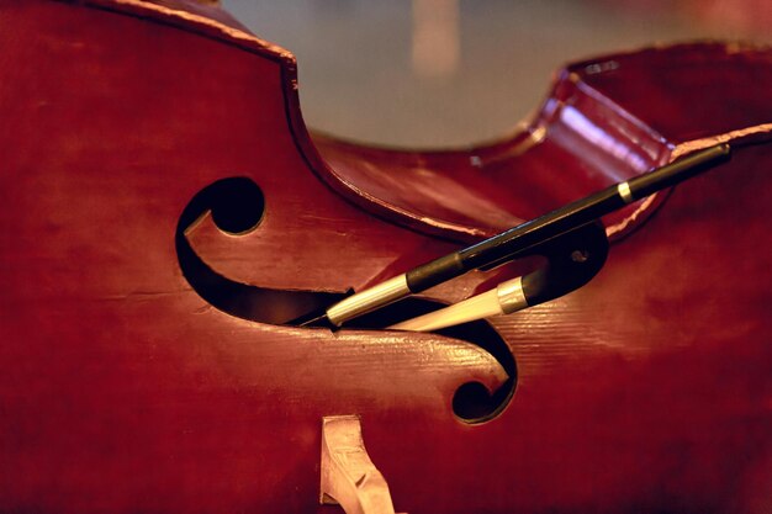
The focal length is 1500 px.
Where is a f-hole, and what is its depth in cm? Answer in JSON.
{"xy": [289, 306], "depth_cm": 78.6}
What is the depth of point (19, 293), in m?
0.707
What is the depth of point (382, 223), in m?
0.759
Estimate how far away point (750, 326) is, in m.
0.811
